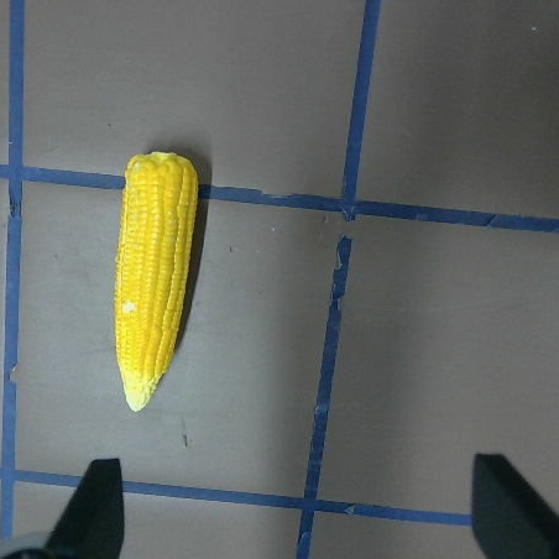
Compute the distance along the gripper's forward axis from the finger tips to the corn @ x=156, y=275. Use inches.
9.3 inches.

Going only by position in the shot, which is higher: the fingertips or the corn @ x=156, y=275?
The corn @ x=156, y=275.

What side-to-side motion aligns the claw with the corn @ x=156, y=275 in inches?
Left: 3.0 inches.

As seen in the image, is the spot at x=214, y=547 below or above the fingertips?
Below.

